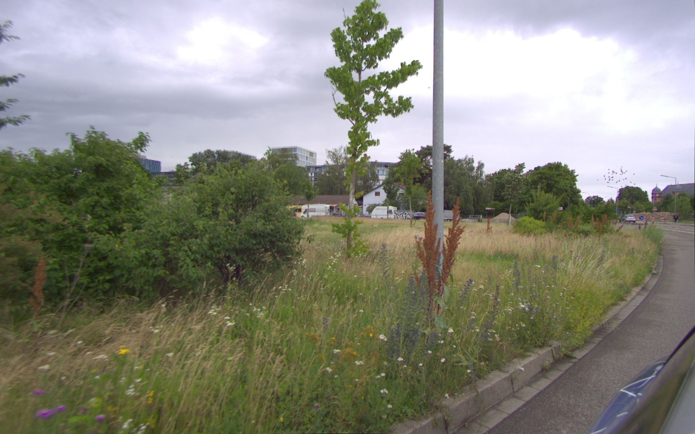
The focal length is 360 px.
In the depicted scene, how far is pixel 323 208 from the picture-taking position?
2782 inches

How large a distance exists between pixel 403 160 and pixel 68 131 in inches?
928

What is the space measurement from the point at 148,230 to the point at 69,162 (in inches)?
58.6

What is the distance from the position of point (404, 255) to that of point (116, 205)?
4671 mm

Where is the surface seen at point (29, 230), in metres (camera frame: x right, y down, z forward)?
(-3.60, 0.20, 4.13)

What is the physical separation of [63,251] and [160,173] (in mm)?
1961

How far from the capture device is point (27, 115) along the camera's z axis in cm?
740

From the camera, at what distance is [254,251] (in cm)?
516

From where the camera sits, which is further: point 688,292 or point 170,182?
point 688,292

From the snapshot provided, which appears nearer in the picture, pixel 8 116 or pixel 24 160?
pixel 24 160

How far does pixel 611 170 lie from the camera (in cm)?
4323

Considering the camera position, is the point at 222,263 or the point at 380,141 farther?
the point at 380,141

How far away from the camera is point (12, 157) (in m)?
4.97

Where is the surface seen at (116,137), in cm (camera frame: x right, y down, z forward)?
(-318, -101, 504)

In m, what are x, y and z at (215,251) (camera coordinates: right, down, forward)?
(-1.92, 0.57, 5.43)

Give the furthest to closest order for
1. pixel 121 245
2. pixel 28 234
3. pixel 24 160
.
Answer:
pixel 24 160 > pixel 28 234 > pixel 121 245

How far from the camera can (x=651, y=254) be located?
10949 mm

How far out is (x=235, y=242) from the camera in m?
4.79

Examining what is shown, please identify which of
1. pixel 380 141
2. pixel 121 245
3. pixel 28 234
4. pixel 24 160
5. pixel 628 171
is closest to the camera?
pixel 121 245

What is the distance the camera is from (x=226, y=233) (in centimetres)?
487

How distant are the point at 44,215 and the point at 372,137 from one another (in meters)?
5.35

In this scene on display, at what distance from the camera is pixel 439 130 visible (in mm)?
4540

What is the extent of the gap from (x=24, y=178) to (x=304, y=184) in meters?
42.5
